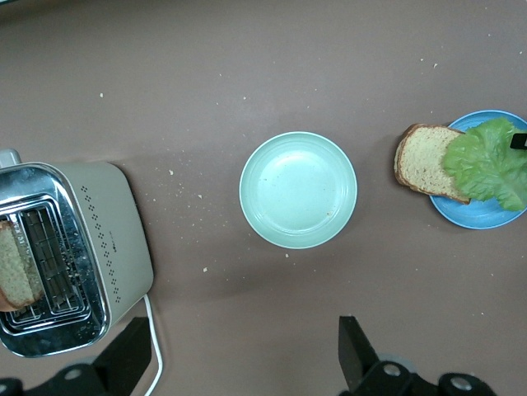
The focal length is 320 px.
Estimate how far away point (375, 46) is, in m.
0.53
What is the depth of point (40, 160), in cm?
56.3
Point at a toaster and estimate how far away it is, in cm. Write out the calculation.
Location: (90, 247)
Edge pixels: (76, 164), (76, 348)
Size in the image = 348 - 164 = 184 px
True size ≈ 24.2 cm
Depth = focal length × true size / size in the image = 320 × 24.2 / 184 = 42.1 cm
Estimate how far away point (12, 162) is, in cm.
43.1
